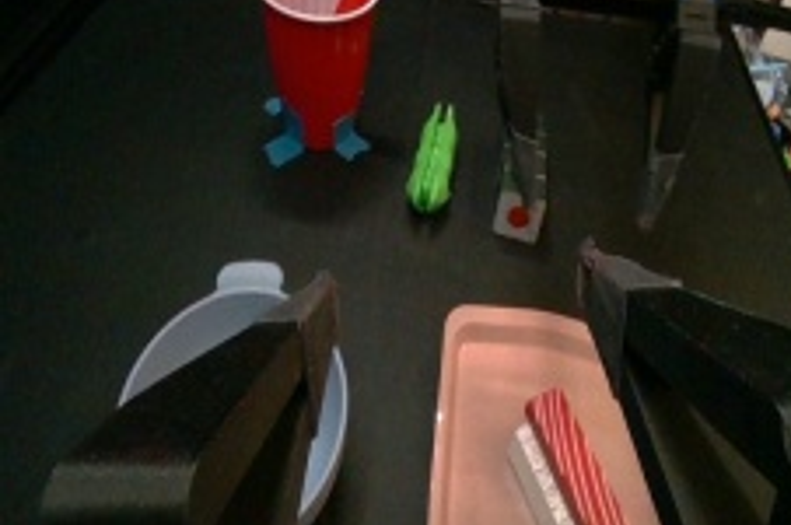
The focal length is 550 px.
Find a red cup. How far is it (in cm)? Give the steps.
Location: (320, 57)
Endpoints: (271, 45), (369, 45)
Size in pixels = 369 - 271 = 98 px
True size: about 8.0 cm
Depth = focal length * true size / size in pixels = 550 * 8.0 / 98 = 44.9 cm
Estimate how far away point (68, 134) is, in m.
0.459
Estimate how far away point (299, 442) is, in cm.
11.7
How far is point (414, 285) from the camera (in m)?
0.418
